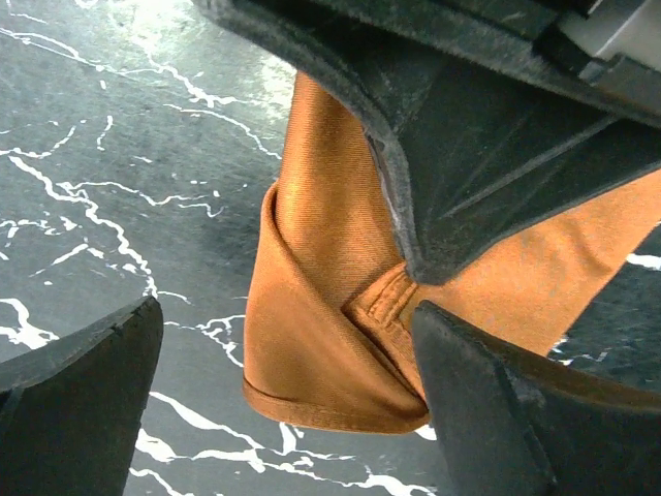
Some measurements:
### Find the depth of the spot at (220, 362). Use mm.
183 mm

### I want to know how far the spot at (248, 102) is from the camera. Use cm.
15.1 cm

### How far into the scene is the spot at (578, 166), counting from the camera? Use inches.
4.3 in

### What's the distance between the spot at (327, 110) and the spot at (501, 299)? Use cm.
8.6 cm

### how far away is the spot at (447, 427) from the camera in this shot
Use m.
0.114 m

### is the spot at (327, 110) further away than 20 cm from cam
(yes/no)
no

